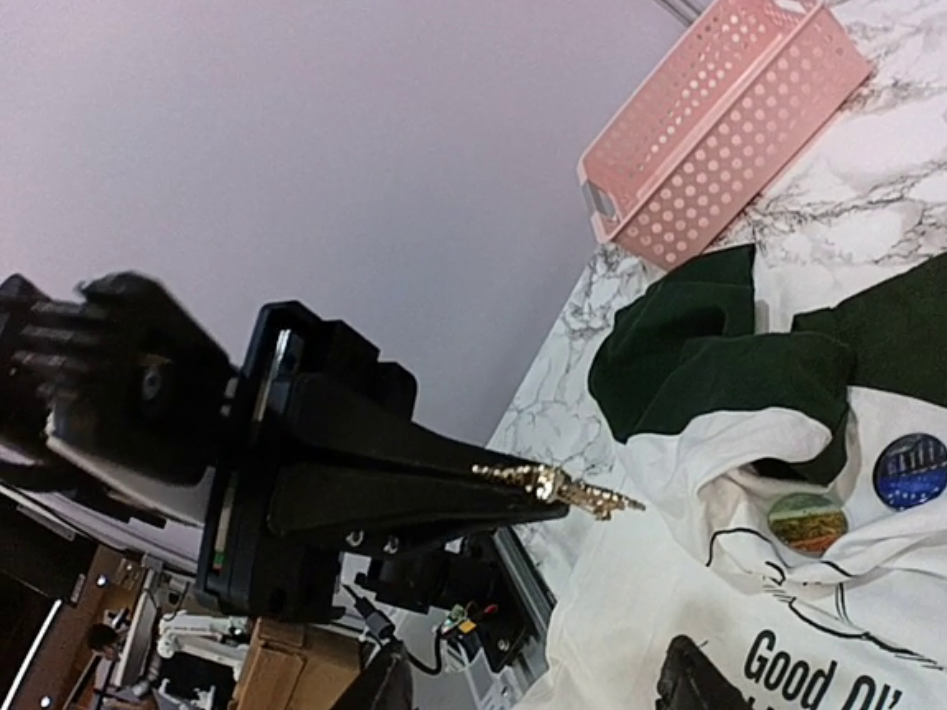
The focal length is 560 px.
Need the vertical delta between the gripper's pointing axis and the pink basket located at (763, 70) in gripper coordinates. Give it in millimeters. Reply in plain English.
It's 150 mm up.
In this image, is the blue round badge located at (913, 468) less than 140 mm from the tips of the fingers? True or false?
false
does the smaller badge located at (807, 523) fall within 400 mm of gripper tips
True or false?
true
how far in front of the tool tip is the pink basket, along the approach
Give it in millimeters. Reply in plain English.
368 mm.
Before grasping the pink basket, does the gripper need to go left? True or false?
false
